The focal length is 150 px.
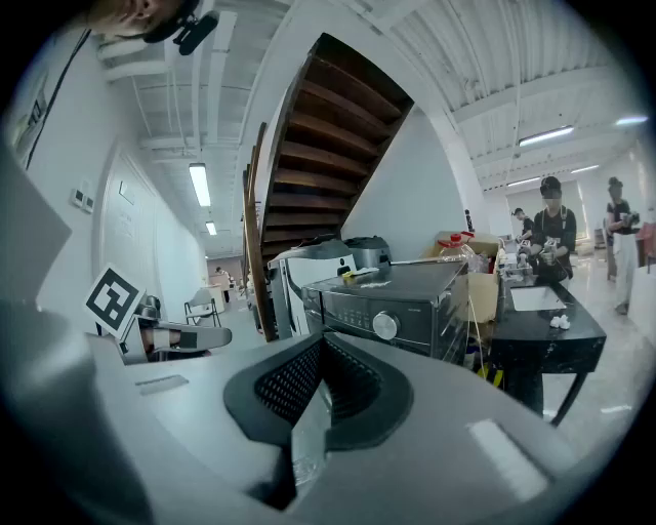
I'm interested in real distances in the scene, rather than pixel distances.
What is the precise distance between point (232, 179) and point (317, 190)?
5.289 ft

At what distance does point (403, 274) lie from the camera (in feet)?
1.891

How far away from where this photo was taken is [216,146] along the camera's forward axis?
1.184 m

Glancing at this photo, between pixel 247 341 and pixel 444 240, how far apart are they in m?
2.349

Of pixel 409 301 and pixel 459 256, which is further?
pixel 459 256

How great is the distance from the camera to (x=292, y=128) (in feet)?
3.300

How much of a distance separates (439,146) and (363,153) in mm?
789

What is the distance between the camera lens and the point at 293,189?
1520mm

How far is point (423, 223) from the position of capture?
140.6 cm

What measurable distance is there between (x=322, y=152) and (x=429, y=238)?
1.364 m

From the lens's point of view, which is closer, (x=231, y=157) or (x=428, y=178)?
(x=428, y=178)

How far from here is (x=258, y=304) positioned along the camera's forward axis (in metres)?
1.770

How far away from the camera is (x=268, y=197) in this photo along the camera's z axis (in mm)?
1403

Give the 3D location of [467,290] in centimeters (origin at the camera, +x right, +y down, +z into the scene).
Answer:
(60.5, 13.4, 51.9)

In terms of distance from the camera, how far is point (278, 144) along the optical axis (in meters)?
1.057

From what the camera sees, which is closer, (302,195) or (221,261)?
(302,195)

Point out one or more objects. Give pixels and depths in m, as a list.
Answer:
- wooden staircase [328, 134]: 1.144 m

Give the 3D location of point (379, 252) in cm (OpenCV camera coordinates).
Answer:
(53.5, -6.7, 150.1)
